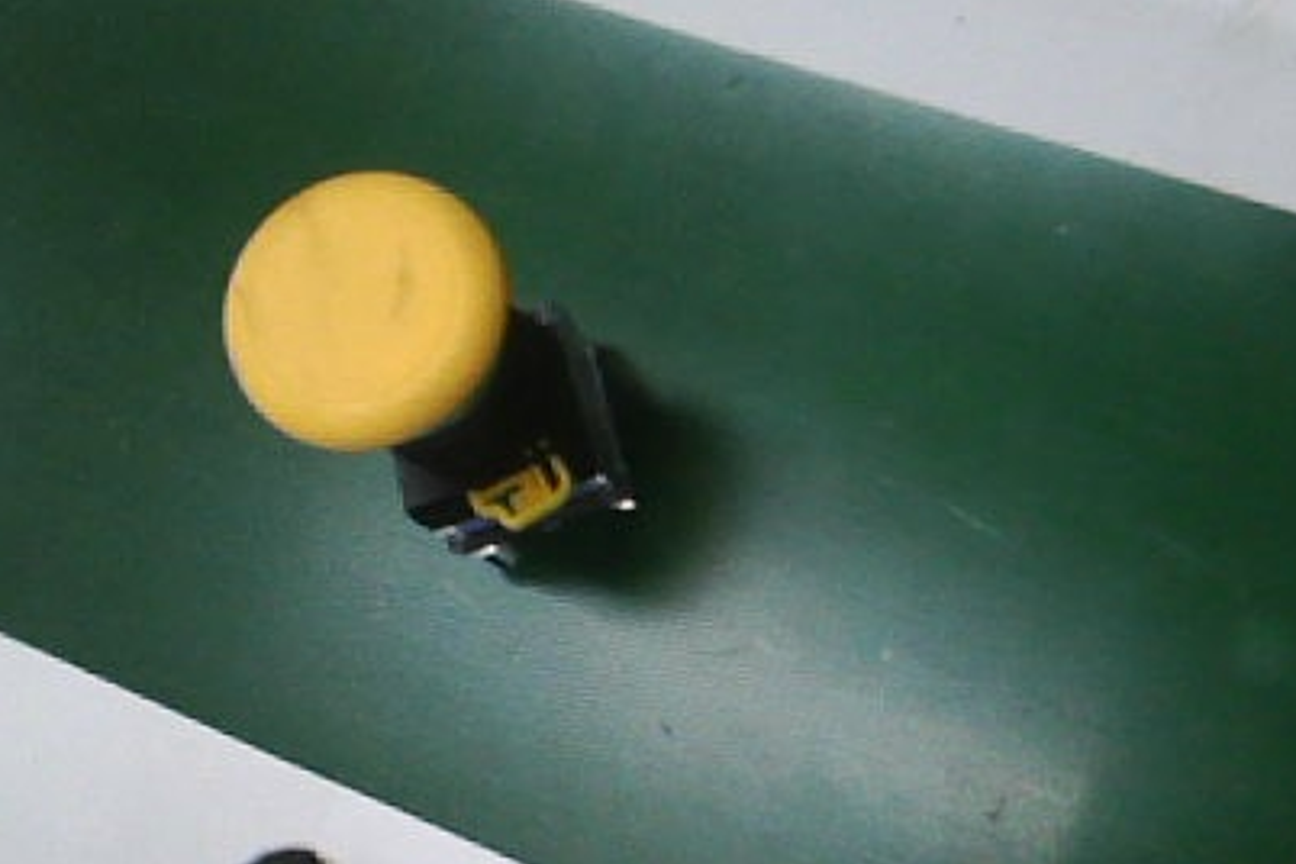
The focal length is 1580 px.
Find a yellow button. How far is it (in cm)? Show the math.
Location: (369, 291)
Edge pixels: (227, 311), (507, 311)
Apparent span = 507 − 227 = 280 px
True span ≈ 3.5 cm
Depth = focal length × true span ÷ apparent span = 1580 × 3.5 ÷ 280 = 19.8 cm
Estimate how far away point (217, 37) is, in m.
0.306
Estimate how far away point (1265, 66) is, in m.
0.347
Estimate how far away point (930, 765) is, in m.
0.254
